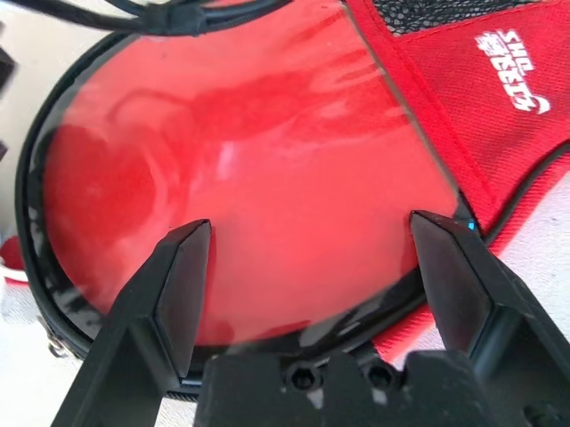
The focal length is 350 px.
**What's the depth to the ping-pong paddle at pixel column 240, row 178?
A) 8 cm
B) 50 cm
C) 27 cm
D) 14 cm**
D

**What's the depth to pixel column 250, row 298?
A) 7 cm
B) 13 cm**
B

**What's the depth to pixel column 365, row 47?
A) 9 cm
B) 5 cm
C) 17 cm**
C

